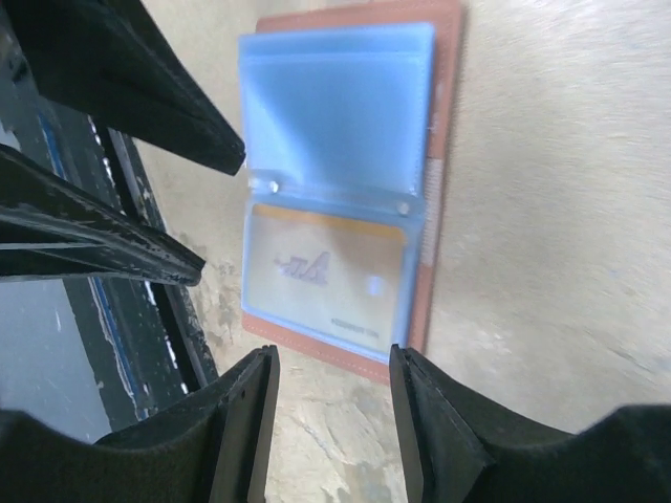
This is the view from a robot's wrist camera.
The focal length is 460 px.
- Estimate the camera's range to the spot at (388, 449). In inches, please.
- ~8.5 inches.
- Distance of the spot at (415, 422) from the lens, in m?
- ~0.114 meters.
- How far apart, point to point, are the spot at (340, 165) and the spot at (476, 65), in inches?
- ~2.6 inches.
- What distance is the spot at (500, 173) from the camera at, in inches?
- ~6.6 inches.
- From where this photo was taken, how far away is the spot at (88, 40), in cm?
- ~13.7 centimeters.
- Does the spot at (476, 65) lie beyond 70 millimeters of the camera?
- Yep.
